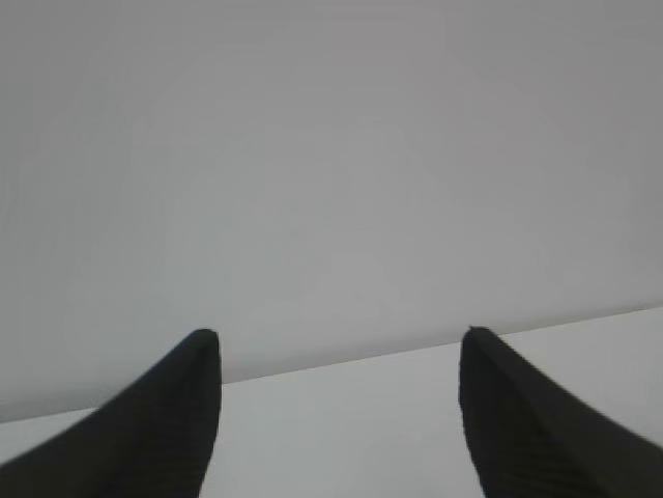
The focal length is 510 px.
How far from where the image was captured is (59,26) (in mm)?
360

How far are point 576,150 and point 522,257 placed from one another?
0.133 meters

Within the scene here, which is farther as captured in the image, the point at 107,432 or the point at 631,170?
the point at 631,170

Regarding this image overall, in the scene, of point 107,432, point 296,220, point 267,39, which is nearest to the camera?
point 107,432

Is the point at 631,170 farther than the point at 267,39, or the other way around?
the point at 631,170

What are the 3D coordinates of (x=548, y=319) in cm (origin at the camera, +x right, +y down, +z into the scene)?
(28.0, 11.2, 66.3)

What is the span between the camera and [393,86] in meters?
0.452

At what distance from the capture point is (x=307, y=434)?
0.471 meters

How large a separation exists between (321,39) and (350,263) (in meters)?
0.223

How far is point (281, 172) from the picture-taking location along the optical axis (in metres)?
0.461

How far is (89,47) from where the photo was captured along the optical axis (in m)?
0.371

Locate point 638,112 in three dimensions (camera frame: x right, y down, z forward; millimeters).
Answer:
(327, -127, 548)

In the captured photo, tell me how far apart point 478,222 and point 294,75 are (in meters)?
0.260

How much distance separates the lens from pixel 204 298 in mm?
503

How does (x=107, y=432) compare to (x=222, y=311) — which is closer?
(x=107, y=432)

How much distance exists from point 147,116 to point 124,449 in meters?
0.373

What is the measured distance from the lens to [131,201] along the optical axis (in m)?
0.436

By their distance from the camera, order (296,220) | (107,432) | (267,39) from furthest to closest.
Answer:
(296,220), (267,39), (107,432)

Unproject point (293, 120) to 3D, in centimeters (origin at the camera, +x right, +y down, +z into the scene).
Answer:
(-3.3, -9.6, 44.1)

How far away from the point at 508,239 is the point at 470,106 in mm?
172

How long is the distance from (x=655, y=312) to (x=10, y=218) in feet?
2.515

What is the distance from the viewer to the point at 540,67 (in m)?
0.487

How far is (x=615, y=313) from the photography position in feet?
2.299
